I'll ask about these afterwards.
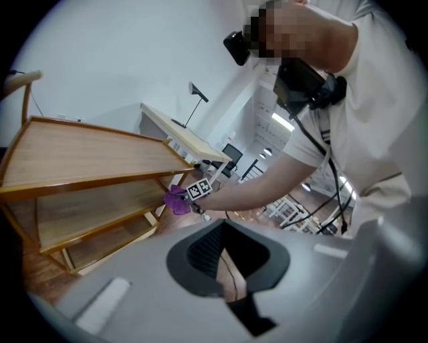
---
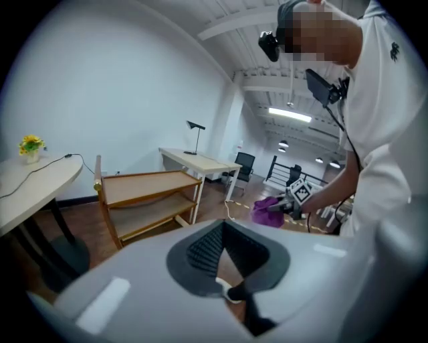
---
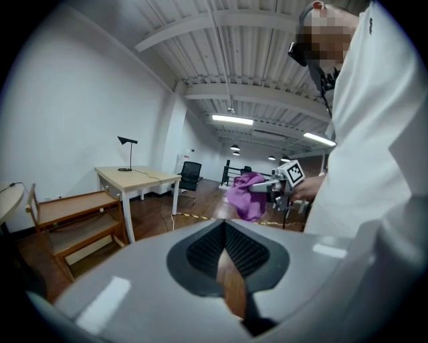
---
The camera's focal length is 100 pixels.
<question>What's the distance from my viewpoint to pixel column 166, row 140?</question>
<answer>It's 1.86 m away.</answer>
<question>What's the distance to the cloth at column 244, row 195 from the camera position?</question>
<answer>It's about 0.29 m away.</answer>
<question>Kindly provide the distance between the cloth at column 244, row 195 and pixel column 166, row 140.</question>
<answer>That's roughly 2.02 m.</answer>
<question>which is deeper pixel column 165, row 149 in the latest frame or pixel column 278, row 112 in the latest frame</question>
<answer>Looks like pixel column 278, row 112 in the latest frame.</answer>
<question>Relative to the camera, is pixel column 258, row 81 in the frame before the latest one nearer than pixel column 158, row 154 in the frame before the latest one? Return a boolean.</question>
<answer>false</answer>
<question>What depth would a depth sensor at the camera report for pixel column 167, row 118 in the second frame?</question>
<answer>The camera is 1.21 m from pixel column 167, row 118 in the second frame.</answer>
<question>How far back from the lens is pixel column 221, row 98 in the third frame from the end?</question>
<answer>Its depth is about 1.63 m.</answer>
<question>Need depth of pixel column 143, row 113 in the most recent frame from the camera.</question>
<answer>Depth: 1.39 m.</answer>
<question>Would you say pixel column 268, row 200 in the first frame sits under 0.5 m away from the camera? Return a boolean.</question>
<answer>true</answer>
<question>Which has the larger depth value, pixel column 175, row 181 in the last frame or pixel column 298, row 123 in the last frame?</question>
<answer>Pixel column 298, row 123 in the last frame is the more distant one.</answer>
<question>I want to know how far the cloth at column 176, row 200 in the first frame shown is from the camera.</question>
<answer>0.47 m from the camera.</answer>
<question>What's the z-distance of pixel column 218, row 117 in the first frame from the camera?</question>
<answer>Somewhere near 1.68 m.</answer>
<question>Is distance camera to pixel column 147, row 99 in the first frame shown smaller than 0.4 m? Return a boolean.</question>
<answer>false</answer>
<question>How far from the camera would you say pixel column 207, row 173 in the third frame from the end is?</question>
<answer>Close to 2.25 m.</answer>
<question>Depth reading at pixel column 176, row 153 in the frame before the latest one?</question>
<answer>I'd say 1.20 m.</answer>
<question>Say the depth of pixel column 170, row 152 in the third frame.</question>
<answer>It's roughly 2.02 m from the lens.</answer>
